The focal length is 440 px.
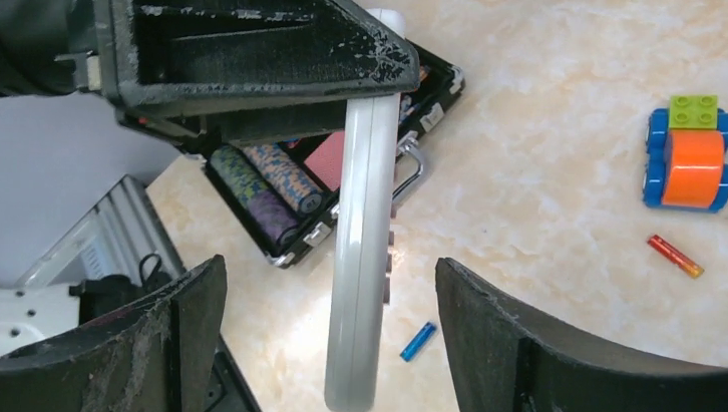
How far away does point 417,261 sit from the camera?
454mm

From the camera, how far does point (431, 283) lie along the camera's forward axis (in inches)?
17.28

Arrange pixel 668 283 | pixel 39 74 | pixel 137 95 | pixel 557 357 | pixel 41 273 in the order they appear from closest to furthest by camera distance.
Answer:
pixel 557 357, pixel 137 95, pixel 39 74, pixel 668 283, pixel 41 273

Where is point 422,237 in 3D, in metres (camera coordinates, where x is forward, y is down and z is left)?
(0.461, 0.033, -0.061)

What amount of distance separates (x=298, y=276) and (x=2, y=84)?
0.38 meters

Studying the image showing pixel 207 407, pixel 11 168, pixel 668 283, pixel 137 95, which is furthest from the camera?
pixel 11 168

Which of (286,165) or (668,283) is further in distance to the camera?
(286,165)

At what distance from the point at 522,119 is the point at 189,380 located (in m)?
0.44

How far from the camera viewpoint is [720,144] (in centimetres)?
34.2

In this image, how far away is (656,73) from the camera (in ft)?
1.44

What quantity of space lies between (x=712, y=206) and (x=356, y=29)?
1.216 feet

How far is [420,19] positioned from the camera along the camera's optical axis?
1.904 ft

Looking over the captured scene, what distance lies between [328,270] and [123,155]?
412 mm

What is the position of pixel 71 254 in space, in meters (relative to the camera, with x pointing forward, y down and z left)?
(0.662, 0.077, 0.466)

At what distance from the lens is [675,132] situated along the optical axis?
36.8 centimetres

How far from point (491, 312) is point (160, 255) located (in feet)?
1.91

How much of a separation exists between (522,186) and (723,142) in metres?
0.16

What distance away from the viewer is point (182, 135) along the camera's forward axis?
18.5 centimetres

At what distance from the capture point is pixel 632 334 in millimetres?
363

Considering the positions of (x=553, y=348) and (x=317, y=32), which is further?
(x=317, y=32)

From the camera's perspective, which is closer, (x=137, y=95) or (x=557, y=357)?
(x=557, y=357)

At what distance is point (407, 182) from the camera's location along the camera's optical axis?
1.590ft

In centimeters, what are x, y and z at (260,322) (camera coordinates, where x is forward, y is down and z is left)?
(49.4, 13.4, 12.0)
